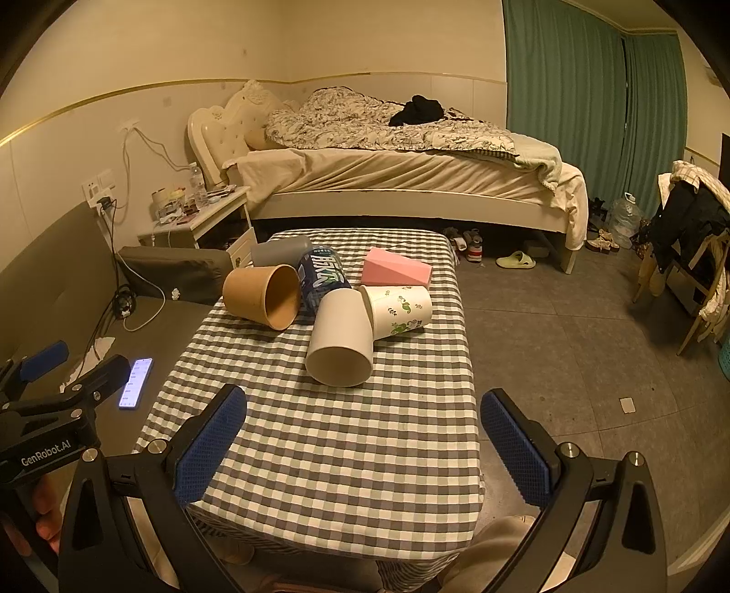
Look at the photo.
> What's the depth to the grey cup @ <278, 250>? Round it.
approx. 43 centimetres
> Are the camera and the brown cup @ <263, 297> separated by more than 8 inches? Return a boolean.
true
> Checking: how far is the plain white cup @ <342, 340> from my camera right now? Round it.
approx. 27 centimetres
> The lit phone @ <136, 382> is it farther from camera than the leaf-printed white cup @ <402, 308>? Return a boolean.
true
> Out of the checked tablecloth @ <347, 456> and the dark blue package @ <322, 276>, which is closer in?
the checked tablecloth
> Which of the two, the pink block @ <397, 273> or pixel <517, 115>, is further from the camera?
pixel <517, 115>
